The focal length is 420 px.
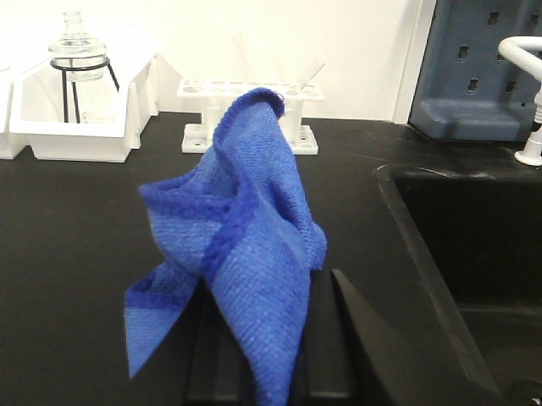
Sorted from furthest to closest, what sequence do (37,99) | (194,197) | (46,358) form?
(37,99) → (46,358) → (194,197)

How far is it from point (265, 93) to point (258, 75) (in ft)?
2.168

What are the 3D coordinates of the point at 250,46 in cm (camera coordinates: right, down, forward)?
(-3.7, -25.6, 75.6)

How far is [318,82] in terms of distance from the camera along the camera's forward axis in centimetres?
79.3

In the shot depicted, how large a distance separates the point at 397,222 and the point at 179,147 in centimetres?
36.0

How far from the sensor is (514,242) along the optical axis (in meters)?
0.716

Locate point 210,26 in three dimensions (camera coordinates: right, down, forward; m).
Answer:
(-0.105, -0.283, 0.733)

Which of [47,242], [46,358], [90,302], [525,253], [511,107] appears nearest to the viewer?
[46,358]

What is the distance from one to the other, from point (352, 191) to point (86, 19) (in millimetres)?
532

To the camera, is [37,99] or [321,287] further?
[37,99]

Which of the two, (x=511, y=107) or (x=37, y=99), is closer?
(x=37, y=99)

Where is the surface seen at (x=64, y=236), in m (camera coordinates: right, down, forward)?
(-0.235, 0.054, 0.483)

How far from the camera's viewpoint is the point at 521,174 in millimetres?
669

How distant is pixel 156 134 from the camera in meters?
0.723

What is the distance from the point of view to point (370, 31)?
74.4 cm

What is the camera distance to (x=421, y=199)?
0.671m

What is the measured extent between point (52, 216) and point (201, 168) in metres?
0.449

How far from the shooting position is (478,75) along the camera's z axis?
0.764 meters

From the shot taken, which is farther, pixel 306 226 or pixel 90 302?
pixel 90 302

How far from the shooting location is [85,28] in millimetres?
727

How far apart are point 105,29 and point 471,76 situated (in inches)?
25.58

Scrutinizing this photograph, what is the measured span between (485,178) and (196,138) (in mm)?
464

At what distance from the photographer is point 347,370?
83 millimetres
